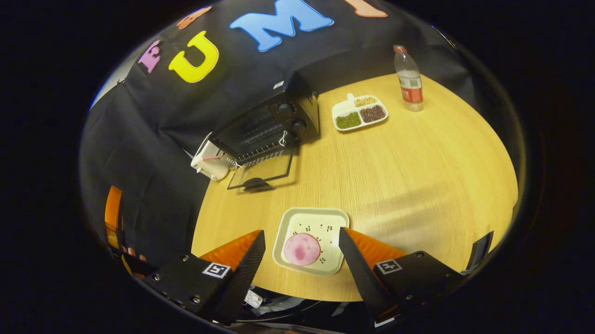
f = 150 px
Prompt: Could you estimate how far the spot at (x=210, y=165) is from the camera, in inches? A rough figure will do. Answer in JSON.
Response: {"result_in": 21}

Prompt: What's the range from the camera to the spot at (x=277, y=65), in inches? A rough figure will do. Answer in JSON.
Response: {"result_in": 18}

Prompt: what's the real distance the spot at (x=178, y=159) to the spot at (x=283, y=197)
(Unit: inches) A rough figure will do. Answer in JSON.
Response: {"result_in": 42}

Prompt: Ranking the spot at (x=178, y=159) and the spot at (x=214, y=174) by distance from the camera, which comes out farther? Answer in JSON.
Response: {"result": "spot at (x=178, y=159)"}

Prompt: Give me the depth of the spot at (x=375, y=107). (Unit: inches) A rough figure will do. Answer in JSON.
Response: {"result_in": 14}

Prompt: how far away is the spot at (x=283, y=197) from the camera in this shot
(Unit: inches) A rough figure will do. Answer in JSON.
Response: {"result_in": 14}

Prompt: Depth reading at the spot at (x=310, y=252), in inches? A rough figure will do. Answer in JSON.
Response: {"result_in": 9}

